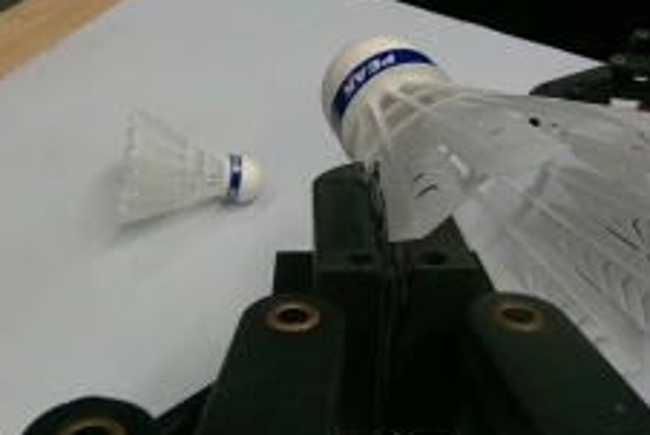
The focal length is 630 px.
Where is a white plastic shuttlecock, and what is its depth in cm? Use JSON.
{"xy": [176, 174], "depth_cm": 32.5}
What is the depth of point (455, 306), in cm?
8.0
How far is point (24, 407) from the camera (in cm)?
27.1
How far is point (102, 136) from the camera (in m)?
0.398
